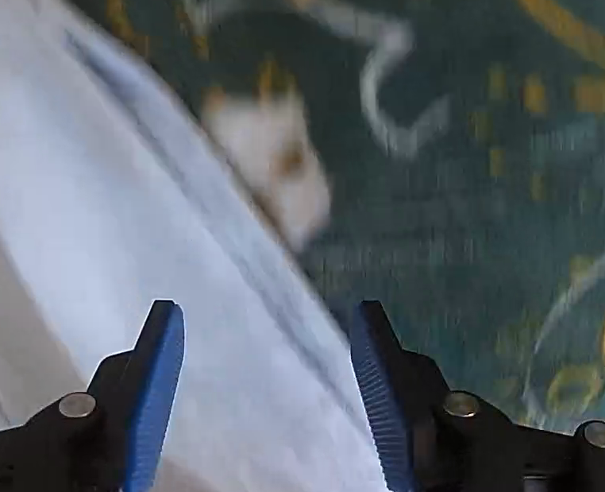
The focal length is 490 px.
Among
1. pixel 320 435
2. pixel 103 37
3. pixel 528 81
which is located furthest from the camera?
pixel 320 435

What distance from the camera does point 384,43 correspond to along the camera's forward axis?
97mm

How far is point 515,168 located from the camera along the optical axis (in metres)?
0.10

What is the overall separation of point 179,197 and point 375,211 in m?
0.05

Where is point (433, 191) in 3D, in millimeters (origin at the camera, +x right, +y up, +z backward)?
(30, 12, -108)

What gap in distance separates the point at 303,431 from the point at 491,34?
12.9cm

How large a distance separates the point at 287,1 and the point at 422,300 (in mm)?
79

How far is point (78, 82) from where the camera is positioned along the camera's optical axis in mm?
128

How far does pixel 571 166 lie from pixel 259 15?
7.8 cm

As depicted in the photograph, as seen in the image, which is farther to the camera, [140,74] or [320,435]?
[320,435]

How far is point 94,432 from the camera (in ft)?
0.23

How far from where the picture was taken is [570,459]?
2.78 inches

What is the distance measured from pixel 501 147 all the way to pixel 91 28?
111mm

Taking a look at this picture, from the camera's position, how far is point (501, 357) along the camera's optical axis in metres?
0.12

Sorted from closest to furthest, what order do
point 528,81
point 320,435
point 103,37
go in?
point 528,81 → point 103,37 → point 320,435

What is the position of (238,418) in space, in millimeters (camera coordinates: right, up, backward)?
(-21, -60, -160)

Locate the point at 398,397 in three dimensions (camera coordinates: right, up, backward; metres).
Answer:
(0.018, -0.028, -0.086)

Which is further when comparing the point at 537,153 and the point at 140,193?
the point at 140,193

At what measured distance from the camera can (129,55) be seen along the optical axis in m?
0.12

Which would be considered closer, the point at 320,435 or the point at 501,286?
the point at 501,286

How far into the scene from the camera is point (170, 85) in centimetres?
11.7

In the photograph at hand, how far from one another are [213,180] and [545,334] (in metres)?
0.10

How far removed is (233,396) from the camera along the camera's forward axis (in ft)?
0.51
